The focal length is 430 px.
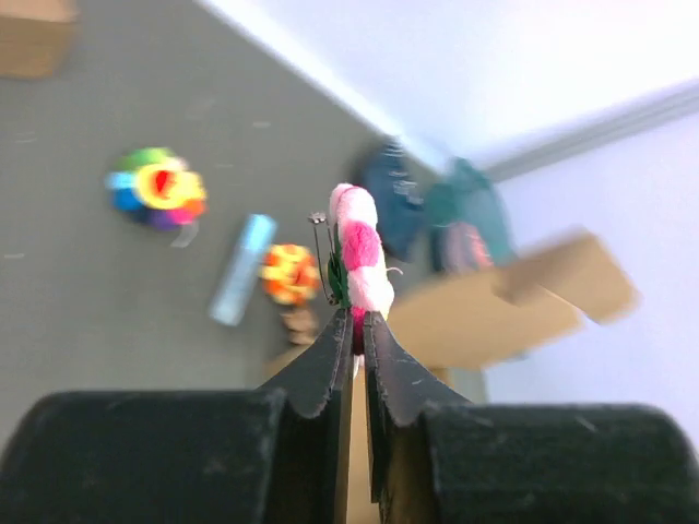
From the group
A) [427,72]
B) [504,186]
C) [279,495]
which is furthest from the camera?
[504,186]

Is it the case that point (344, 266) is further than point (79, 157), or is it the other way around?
point (79, 157)

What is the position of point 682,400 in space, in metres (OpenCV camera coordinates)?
(0.527, 0.221, 0.680)

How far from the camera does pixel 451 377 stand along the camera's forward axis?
71.3 cm

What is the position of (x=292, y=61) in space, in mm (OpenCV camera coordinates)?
(-85, -271, 572)

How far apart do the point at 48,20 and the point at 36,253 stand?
0.484ft

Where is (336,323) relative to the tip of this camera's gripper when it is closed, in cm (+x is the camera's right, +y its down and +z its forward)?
(-0.6, -0.1, -2.4)

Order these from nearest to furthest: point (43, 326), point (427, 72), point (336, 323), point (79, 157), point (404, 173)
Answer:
point (336, 323)
point (43, 326)
point (79, 157)
point (427, 72)
point (404, 173)

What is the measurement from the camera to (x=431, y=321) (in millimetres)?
332

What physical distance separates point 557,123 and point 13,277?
83.3cm

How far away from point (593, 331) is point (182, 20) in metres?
0.799

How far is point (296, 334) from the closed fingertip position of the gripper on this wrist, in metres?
0.312

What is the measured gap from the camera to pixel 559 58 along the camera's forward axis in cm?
62.0

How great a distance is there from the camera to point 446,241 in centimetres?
75.7

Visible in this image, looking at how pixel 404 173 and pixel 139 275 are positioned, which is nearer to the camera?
pixel 139 275

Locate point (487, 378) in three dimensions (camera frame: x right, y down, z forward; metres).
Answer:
(0.272, 0.237, 0.873)

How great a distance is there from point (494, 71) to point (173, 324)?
57.2cm

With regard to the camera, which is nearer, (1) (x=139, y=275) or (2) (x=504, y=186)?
(1) (x=139, y=275)

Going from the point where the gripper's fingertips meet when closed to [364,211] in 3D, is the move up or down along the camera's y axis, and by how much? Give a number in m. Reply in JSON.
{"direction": "up", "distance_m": 0.036}

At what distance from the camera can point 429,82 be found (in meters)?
0.650

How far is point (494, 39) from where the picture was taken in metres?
0.578

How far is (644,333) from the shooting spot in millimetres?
729

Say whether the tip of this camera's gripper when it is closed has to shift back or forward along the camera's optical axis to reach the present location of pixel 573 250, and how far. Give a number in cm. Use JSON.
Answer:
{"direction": "forward", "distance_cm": 10.6}

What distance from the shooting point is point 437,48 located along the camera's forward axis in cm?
58.5

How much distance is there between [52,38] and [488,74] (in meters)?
0.562

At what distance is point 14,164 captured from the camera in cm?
28.4

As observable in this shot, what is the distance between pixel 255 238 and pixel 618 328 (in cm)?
67.5
